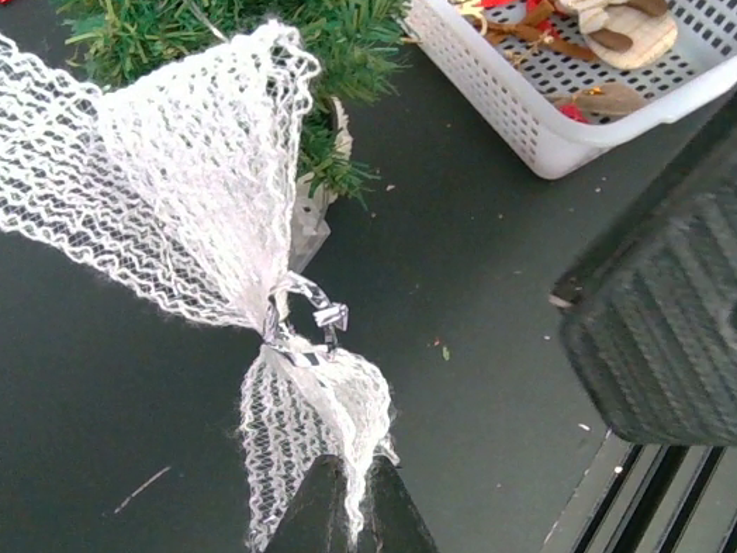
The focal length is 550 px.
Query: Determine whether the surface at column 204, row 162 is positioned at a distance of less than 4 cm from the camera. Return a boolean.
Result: false
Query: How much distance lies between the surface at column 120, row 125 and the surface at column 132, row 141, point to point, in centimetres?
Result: 0.3 cm
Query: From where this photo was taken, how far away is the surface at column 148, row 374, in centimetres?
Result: 37.4 cm
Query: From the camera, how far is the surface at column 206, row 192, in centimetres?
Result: 8.0 cm
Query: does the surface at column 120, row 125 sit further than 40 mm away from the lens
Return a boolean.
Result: true
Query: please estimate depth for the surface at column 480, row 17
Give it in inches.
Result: 19.0 in
